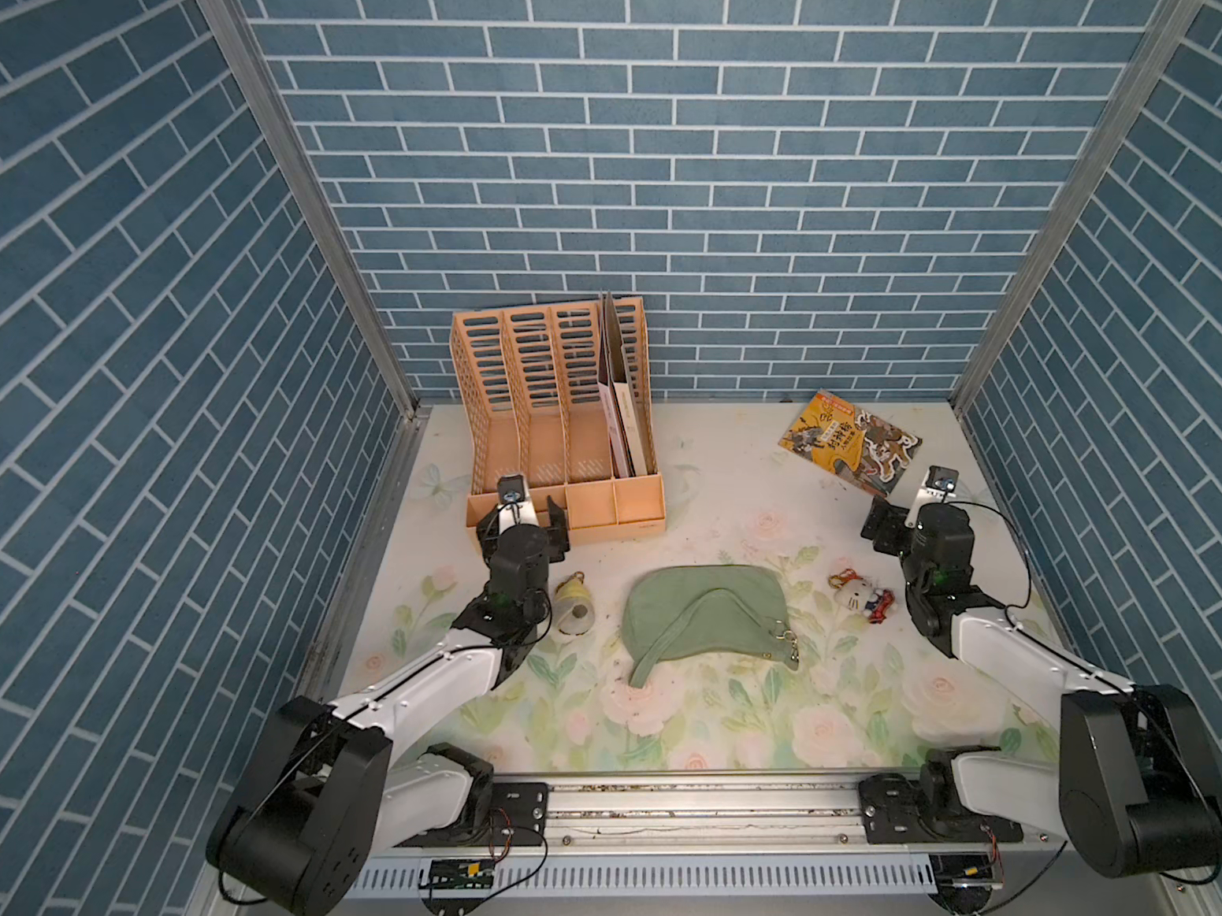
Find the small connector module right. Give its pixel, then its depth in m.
(964, 881), 0.717 m
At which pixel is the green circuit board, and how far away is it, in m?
(451, 873), 0.733 m
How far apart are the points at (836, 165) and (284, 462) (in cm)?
94.6
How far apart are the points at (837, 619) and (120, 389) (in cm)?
96.3
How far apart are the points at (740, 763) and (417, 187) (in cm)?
98.6
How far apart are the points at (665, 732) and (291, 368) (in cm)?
77.3
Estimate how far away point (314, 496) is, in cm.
93.9
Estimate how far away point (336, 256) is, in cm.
97.3
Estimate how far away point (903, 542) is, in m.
0.78
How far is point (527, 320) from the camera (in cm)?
102.4
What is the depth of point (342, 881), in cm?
42.3
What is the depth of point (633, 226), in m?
0.97
